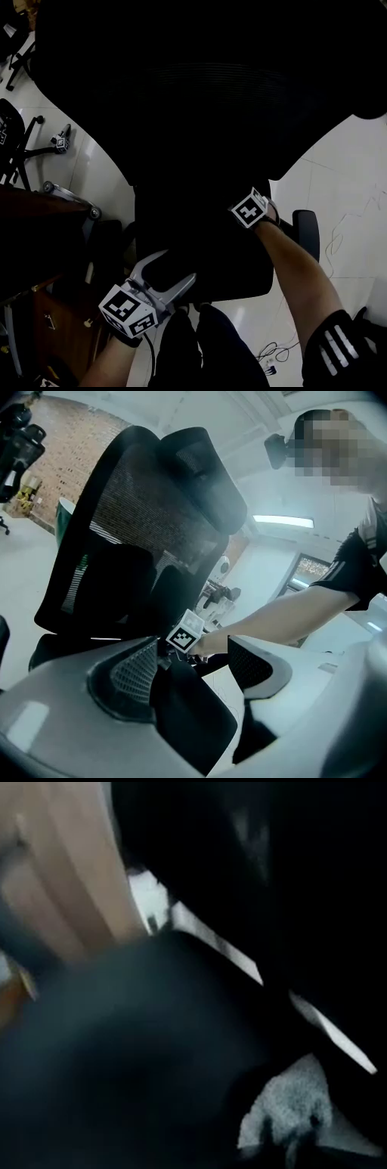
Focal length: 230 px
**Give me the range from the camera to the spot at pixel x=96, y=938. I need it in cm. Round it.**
Measured from the camera, the spot at pixel x=96, y=938 is 71 centimetres away.

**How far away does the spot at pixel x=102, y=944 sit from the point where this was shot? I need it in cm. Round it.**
The camera sees the spot at pixel x=102, y=944 at a depth of 72 centimetres.

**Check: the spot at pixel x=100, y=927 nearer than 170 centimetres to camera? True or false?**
true

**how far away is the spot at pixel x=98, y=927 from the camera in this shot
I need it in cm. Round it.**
In camera coordinates, the spot at pixel x=98, y=927 has a depth of 69 centimetres.

